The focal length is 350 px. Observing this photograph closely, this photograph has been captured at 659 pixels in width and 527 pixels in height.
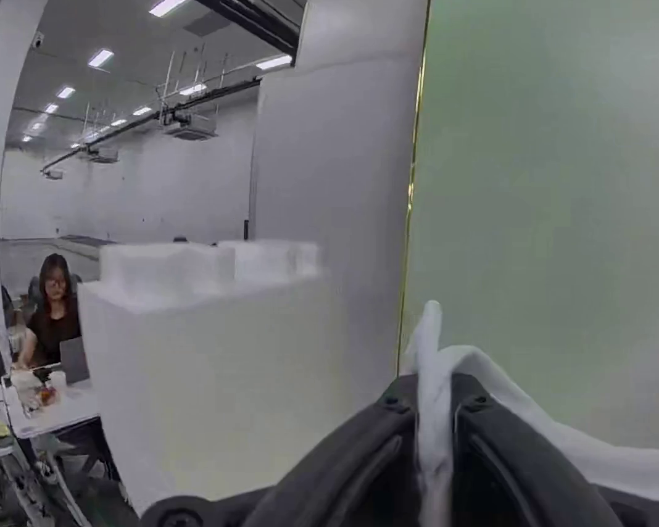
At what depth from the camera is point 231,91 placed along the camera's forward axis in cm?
607.3

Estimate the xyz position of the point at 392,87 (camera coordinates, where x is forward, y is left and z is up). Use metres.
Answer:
(0.609, -0.105, 0.337)

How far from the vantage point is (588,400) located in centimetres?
33.3

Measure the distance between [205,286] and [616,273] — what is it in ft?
1.49

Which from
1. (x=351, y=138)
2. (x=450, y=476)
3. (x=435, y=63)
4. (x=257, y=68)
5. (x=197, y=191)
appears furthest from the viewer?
(x=197, y=191)

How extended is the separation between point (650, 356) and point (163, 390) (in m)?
0.52

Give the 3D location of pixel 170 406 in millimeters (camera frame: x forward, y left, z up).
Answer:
(271, 140, -119)

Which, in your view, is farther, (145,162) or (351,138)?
(145,162)

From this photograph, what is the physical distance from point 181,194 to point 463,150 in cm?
739.8

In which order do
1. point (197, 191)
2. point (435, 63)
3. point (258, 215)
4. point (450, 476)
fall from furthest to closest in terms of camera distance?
point (197, 191) → point (258, 215) → point (435, 63) → point (450, 476)

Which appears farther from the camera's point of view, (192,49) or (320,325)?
(192,49)

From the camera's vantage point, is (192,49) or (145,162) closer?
(192,49)

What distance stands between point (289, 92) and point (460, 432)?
80.8cm

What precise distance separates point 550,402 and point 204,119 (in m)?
7.74

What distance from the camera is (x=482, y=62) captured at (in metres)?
0.42

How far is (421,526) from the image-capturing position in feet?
0.28

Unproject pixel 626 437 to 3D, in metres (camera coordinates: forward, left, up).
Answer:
(0.300, -0.356, -0.242)

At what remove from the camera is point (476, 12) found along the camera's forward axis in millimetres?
429

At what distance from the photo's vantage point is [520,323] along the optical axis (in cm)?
38.6

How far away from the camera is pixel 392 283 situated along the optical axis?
598 millimetres

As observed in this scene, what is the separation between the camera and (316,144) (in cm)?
70.8

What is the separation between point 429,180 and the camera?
18.02 inches

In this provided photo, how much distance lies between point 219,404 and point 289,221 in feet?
1.64
